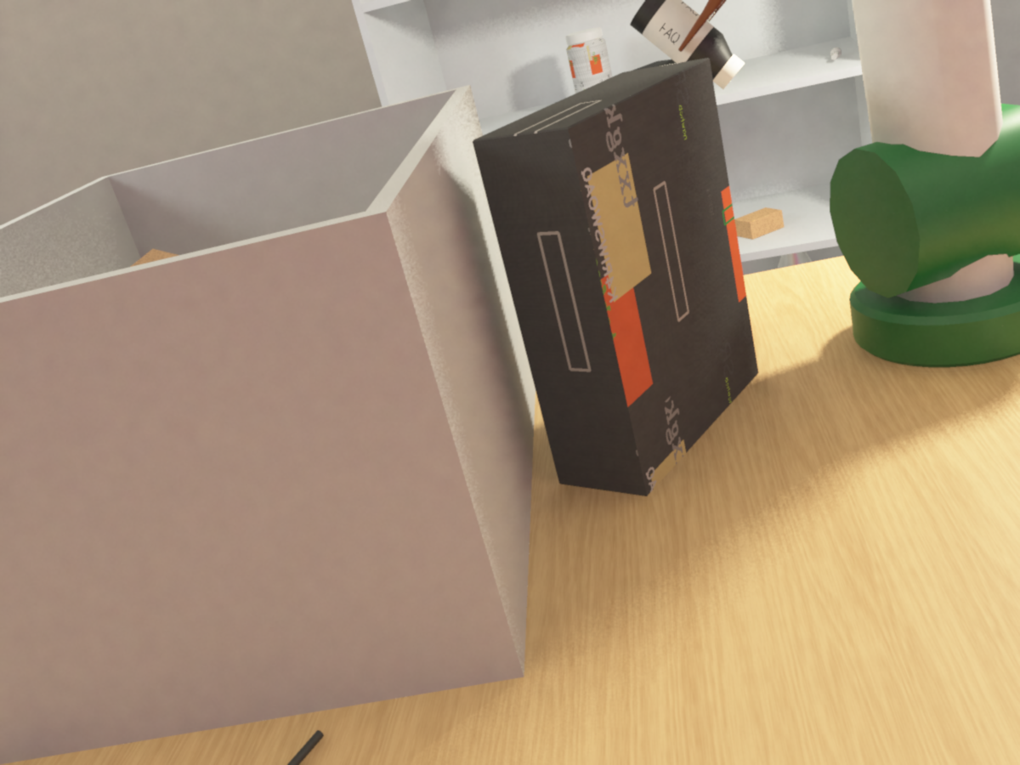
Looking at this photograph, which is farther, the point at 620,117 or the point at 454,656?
the point at 620,117

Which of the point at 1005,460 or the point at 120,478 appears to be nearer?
the point at 120,478

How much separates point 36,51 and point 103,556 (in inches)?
124.14

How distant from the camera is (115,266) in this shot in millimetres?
737

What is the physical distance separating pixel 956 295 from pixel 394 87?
1.068 metres

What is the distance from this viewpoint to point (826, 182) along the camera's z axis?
1683 millimetres

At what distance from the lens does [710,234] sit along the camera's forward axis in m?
0.602

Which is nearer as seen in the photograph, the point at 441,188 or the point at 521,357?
the point at 441,188

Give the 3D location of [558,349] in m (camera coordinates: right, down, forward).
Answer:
(0.027, -0.018, 0.546)

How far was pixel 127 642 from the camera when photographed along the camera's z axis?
0.443m

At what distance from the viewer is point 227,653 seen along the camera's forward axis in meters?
0.443

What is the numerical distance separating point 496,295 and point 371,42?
93.4 cm

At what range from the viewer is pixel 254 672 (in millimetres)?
447

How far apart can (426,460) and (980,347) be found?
15.07 inches

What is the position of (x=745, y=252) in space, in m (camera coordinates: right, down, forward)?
(0.352, -0.195, 1.456)

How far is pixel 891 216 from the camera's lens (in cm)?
59.5

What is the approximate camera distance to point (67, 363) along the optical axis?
389 mm

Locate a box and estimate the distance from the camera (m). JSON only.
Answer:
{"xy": [623, 270], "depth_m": 0.524}
